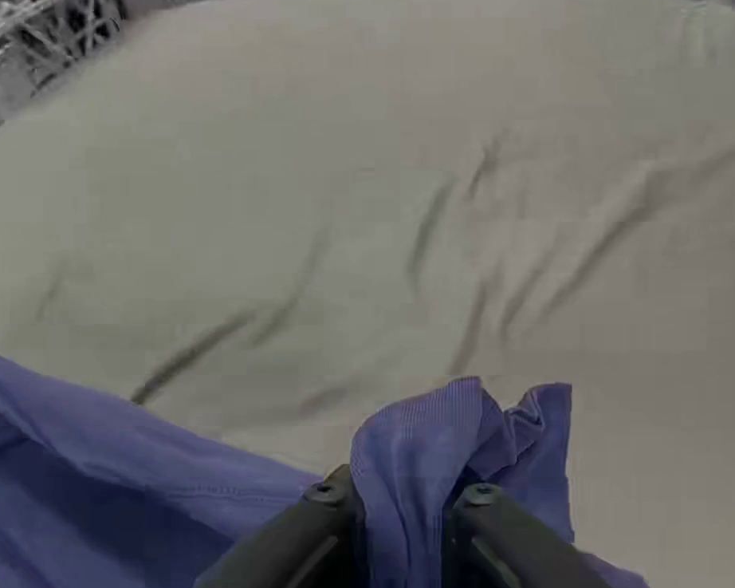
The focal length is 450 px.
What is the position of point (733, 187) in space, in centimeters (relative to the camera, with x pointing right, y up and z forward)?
(40.0, 11.3, 37.9)

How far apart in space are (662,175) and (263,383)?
445 millimetres

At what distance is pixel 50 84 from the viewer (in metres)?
1.071

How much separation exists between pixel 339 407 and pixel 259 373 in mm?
72

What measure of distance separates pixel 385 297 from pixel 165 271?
0.234 metres

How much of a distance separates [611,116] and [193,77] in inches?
28.86

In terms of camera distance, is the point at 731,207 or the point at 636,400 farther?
the point at 731,207

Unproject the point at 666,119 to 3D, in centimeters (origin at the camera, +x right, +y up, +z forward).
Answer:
(38.3, 22.3, 46.9)

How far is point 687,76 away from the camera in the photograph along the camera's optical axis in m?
0.535

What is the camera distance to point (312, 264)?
0.406m

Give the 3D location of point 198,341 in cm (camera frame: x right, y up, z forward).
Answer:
(-14.6, -4.2, 37.2)

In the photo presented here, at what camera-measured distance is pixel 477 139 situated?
1.605 feet

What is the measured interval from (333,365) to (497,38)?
64.7cm

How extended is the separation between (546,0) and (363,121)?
2.071 ft

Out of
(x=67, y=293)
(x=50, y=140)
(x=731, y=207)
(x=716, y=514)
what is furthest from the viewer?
(x=50, y=140)

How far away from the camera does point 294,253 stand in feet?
1.375

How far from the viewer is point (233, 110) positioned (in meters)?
0.641

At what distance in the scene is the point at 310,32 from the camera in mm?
825

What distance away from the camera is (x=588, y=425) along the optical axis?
274mm

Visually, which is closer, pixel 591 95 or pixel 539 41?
pixel 591 95

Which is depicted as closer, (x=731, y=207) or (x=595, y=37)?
(x=731, y=207)

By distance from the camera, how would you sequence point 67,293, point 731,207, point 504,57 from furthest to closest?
1. point 504,57
2. point 67,293
3. point 731,207

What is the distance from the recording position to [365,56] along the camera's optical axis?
27.18 inches
